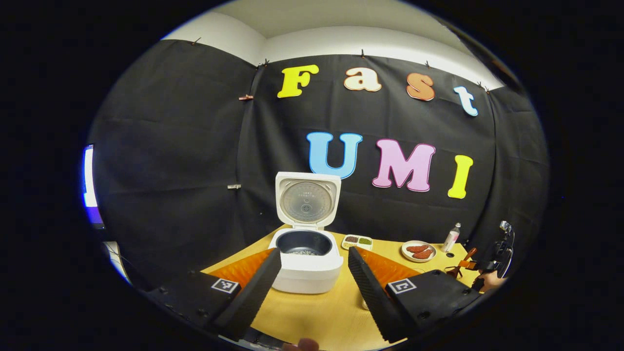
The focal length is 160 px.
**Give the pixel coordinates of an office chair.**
I can't find the office chair in this picture.

